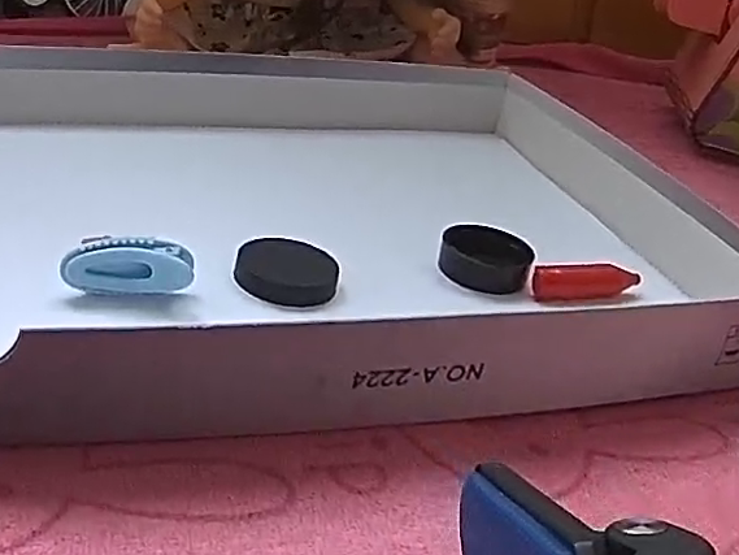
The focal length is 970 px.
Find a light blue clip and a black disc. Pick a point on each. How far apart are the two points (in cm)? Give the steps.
Light blue clip: at (122, 268), depth ≈ 28.7 cm
Black disc: at (286, 273), depth ≈ 30.3 cm
Difference across the image ≈ 4.9 cm
Depth difference = 30.3 - 28.7 = 1.6 cm
Total distance = √(difference across the image² + depth difference²) = √(4.9² + 1.6²) = 5.2 cm
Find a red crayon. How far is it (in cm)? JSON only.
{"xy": [585, 282], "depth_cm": 32.5}
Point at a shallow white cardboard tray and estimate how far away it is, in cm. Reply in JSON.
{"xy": [296, 389], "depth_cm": 23.5}
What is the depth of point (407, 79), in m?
0.457
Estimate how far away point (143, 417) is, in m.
0.228
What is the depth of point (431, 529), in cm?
21.7
